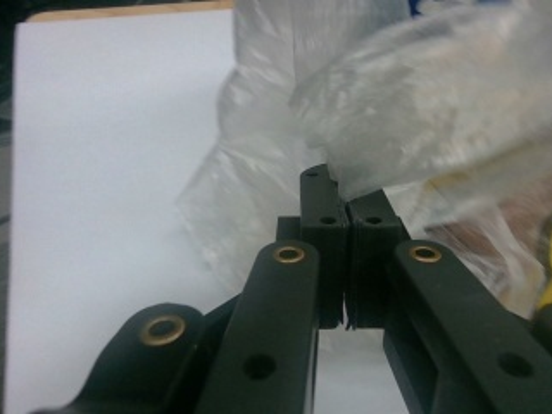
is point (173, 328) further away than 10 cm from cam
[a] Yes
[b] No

[b] No

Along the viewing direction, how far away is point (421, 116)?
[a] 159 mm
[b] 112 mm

[b] 112 mm

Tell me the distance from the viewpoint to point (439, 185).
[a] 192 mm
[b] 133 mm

[b] 133 mm

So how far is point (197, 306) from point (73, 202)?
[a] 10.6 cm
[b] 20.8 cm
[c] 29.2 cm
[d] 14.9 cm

[a] 10.6 cm

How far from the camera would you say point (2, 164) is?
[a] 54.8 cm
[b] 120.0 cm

[b] 120.0 cm

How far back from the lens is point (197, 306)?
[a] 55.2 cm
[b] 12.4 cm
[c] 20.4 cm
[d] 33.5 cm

[c] 20.4 cm

